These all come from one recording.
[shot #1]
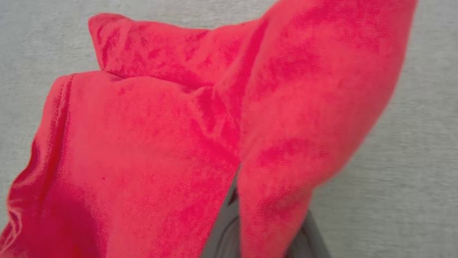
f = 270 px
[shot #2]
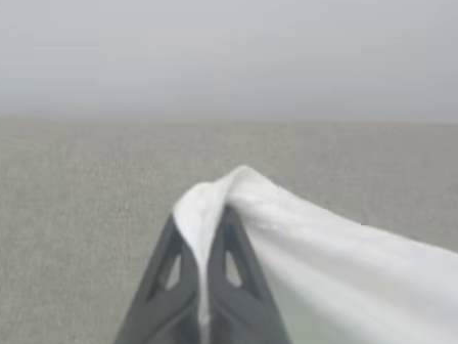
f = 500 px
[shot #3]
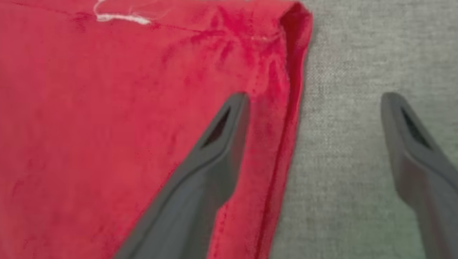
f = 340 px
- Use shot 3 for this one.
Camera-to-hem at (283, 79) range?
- Approx. 12.2cm
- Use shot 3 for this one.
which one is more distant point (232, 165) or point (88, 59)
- Point (88, 59)
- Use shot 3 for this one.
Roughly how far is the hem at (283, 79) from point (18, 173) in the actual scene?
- Approx. 11.4cm
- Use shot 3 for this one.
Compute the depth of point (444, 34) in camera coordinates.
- Approx. 10.5cm
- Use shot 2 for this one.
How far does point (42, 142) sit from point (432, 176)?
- Approx. 30.4cm
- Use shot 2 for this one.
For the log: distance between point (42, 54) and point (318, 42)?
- Approx. 30.6cm
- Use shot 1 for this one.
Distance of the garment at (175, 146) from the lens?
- Approx. 15.2cm
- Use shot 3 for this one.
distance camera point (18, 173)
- Approx. 15.9cm
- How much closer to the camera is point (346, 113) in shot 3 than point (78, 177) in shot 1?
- 6.0cm
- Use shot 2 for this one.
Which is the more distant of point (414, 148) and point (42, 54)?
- Point (42, 54)
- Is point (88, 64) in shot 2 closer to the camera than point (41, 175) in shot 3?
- Nope
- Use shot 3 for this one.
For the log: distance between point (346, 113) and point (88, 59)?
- Approx. 11.2cm
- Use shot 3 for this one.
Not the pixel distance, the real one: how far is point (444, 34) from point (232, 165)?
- Approx. 8.6cm
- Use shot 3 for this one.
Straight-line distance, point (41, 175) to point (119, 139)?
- Approx. 3.5cm
